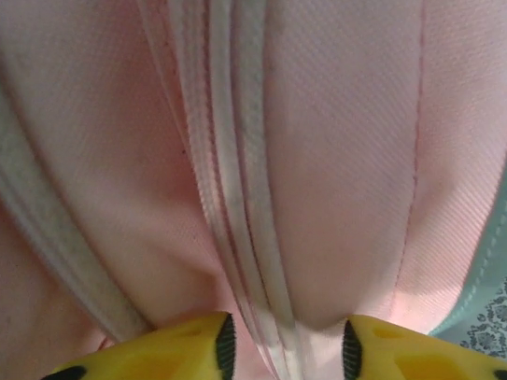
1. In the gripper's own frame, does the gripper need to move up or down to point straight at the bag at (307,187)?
The gripper should go up.
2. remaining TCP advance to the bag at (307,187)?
1.1 centimetres ahead.
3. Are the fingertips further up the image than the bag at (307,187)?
No.
